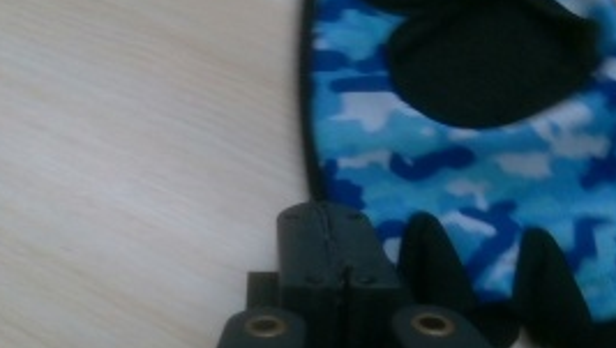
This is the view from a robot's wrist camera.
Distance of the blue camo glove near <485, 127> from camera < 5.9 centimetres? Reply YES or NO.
NO
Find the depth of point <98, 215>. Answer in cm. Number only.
11.9
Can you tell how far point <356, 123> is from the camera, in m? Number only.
0.135
